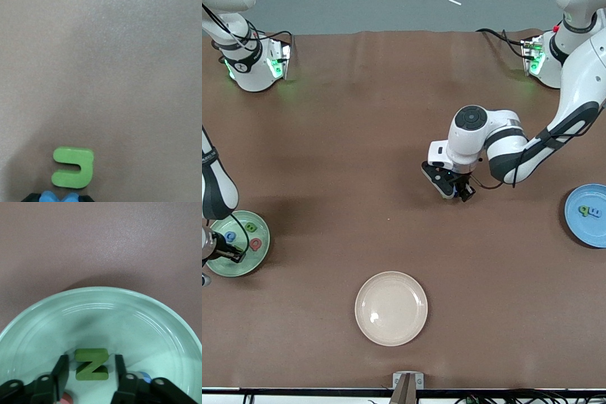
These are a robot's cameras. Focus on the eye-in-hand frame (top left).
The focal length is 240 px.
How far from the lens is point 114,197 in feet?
0.47

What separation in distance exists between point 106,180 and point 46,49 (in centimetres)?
8.7

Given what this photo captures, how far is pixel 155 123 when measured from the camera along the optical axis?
0.14 m

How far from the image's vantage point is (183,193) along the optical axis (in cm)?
14.4

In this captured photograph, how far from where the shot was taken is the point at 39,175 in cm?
14.2

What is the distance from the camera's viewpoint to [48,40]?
14.4cm

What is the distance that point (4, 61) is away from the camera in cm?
14.3

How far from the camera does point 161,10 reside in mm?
146

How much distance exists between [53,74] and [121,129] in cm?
5.2

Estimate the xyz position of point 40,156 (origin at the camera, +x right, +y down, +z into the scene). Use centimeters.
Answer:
(-3.7, 3.4, 14.3)

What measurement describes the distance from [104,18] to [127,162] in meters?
0.09

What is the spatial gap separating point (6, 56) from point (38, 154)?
2.50 inches

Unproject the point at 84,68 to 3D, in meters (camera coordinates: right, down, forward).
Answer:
(-0.010, -0.019, 0.145)

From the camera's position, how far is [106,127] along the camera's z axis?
14.4cm

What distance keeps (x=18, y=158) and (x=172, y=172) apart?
9.5 centimetres

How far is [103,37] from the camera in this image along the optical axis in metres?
0.14

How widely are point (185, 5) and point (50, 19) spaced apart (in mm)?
78

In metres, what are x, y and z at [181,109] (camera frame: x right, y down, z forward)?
(0.047, 0.005, 0.146)
